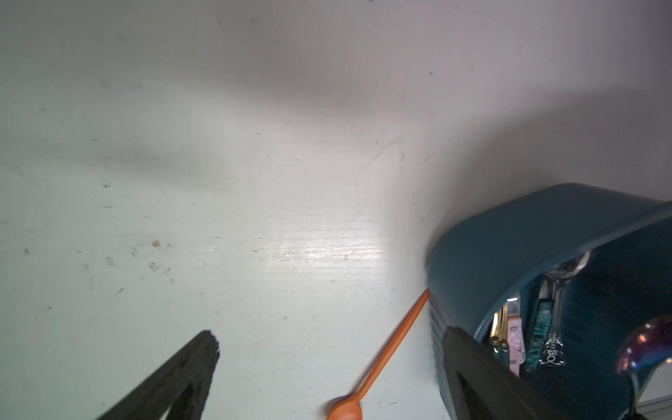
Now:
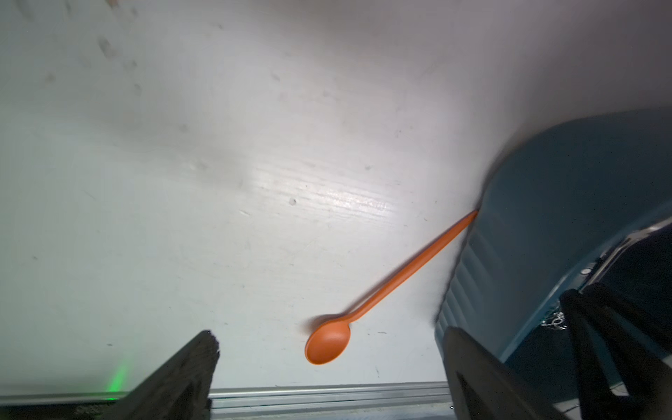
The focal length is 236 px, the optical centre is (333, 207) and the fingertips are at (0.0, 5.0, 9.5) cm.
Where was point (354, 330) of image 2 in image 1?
[365, 407]
